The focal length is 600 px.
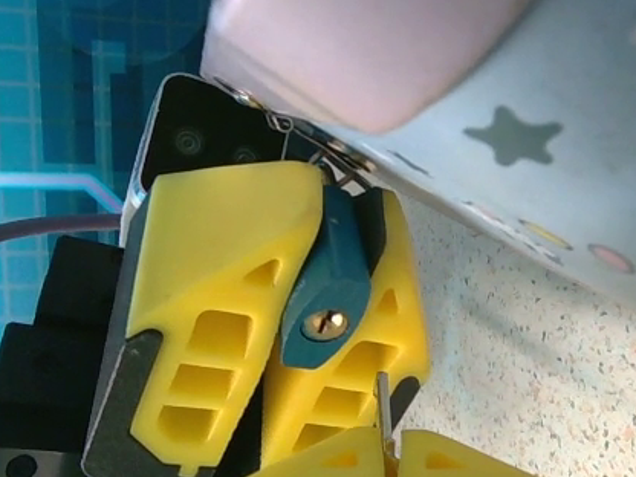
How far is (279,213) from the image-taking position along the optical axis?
0.335ft

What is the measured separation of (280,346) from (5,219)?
666 mm

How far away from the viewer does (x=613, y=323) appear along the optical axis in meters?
0.184

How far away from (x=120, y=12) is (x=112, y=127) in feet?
0.406

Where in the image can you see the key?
[384,402]

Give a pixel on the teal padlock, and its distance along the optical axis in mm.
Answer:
(327,275), 99 mm

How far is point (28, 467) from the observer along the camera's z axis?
0.468 feet

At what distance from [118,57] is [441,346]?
1.717ft

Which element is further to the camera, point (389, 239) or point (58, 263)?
point (58, 263)

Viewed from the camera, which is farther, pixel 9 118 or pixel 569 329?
pixel 9 118

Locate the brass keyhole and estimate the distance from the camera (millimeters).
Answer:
(329,318), 104 millimeters

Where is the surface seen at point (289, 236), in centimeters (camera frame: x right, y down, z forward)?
(-0.4, 0.0, 10.0)

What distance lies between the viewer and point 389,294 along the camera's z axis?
109mm

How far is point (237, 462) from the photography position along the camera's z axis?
0.143 metres

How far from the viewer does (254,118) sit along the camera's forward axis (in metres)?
0.194

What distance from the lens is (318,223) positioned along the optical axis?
101 millimetres

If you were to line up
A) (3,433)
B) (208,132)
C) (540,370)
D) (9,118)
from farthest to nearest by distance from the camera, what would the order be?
1. (9,118)
2. (540,370)
3. (208,132)
4. (3,433)

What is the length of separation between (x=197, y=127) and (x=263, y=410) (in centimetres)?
9.1

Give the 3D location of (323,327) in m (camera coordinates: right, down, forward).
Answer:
(0.001, 0.016, 0.105)

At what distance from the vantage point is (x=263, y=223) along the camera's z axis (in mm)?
102
